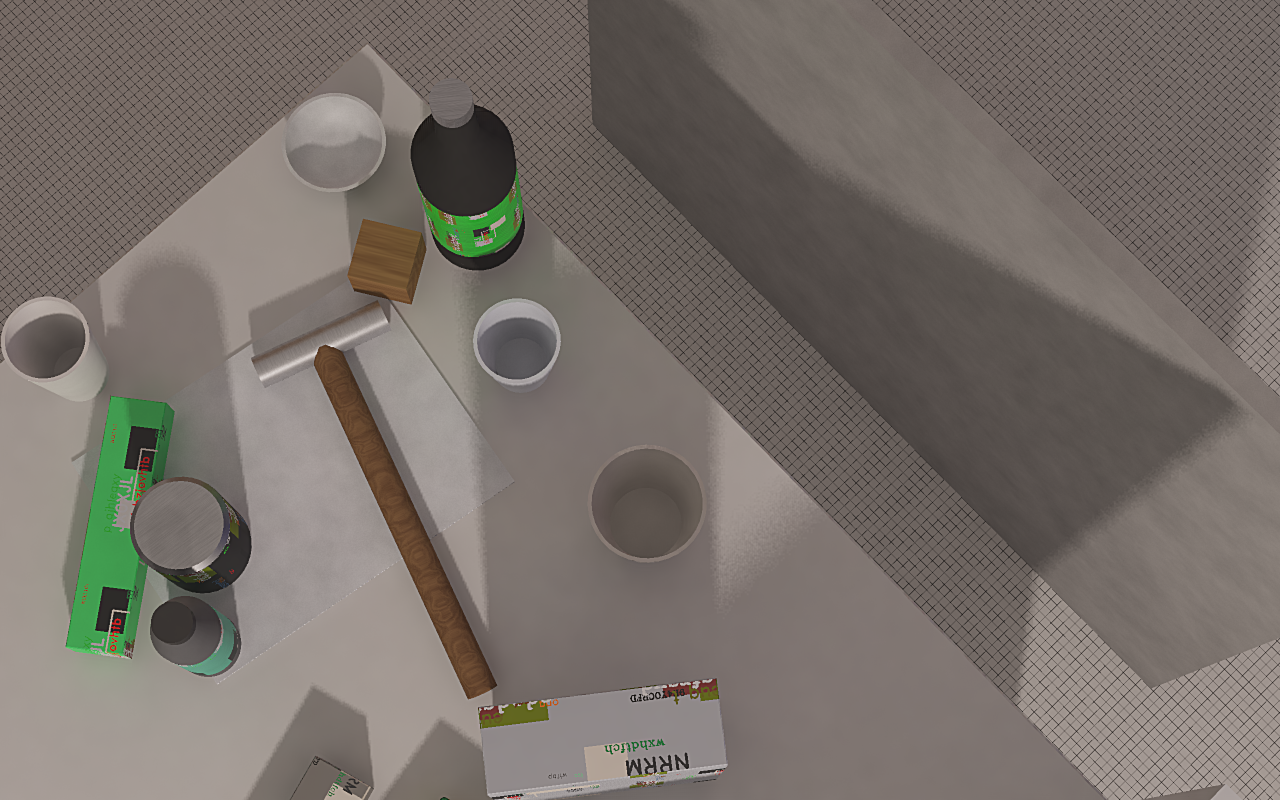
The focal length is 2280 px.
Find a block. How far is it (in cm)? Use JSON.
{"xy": [387, 261], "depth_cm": 179.2}
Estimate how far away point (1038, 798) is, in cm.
175.6
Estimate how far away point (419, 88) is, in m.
2.638
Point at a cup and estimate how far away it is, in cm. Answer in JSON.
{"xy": [54, 349], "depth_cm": 180.5}
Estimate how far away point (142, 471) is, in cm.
176.8
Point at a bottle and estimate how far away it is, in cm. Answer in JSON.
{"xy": [468, 179], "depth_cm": 164.2}
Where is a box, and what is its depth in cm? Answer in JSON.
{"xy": [603, 741], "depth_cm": 156.2}
